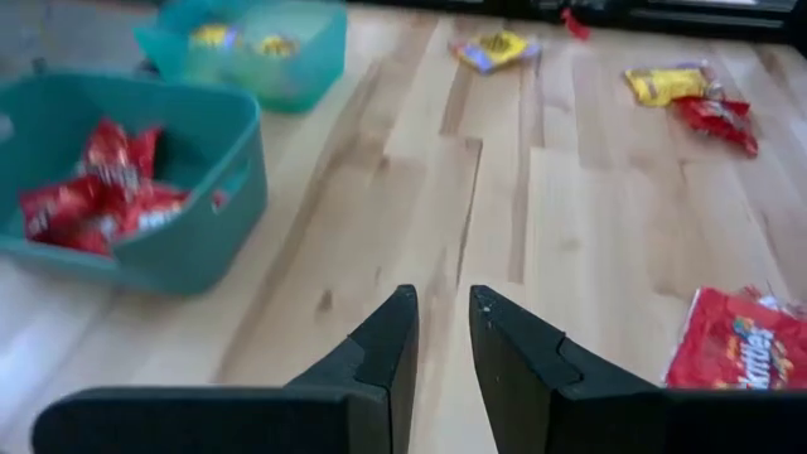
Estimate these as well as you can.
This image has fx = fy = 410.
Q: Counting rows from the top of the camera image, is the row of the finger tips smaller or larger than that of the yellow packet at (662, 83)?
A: larger
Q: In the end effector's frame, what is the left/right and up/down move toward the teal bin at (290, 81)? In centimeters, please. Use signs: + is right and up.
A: (-12.1, 5.7)
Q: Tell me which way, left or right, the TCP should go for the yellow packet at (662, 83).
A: right
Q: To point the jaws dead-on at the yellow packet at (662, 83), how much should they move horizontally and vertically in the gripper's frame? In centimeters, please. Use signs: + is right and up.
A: (25.8, 5.5)
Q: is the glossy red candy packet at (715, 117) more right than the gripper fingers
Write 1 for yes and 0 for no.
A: 1
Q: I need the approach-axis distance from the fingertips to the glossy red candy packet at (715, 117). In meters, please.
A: 0.300
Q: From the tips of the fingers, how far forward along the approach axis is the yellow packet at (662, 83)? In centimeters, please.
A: 35.9
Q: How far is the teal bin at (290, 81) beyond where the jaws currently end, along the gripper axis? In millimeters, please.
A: 310
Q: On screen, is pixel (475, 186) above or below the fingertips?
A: above
